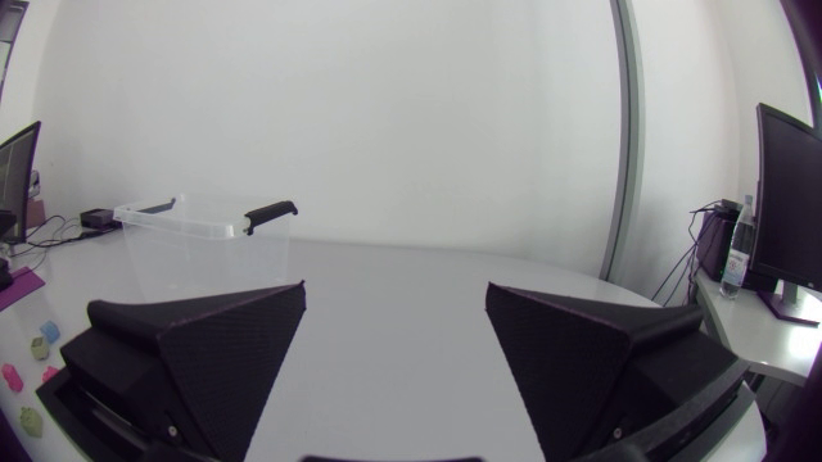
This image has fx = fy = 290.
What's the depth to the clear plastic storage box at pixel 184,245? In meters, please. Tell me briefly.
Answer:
0.272 m.
